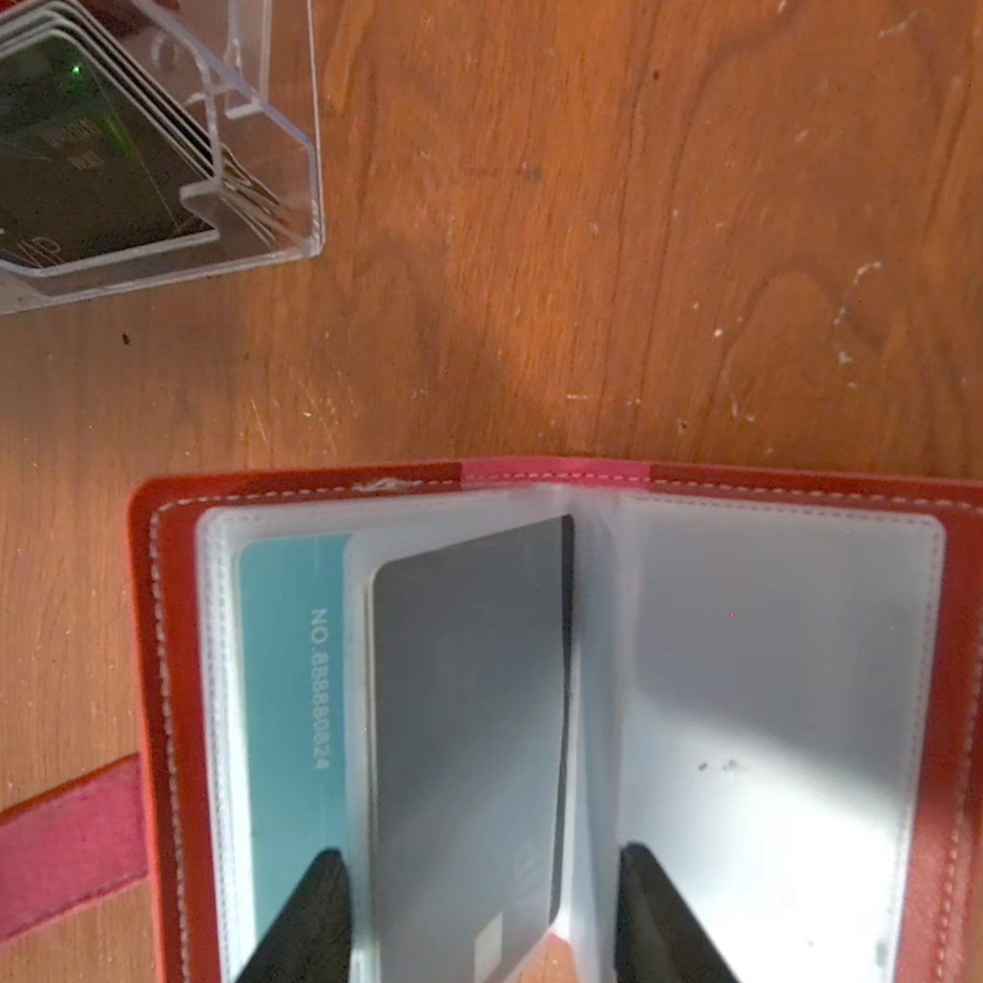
When the red cover at (982,513) is dragged toward the photo's centre, which side of it leads, right or left? Return JSON.
=> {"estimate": "left"}
If I pad the canvas so the red cover at (982,513) ends up centred, which side needs no padding, left or right? Return JSON.
=> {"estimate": "left"}
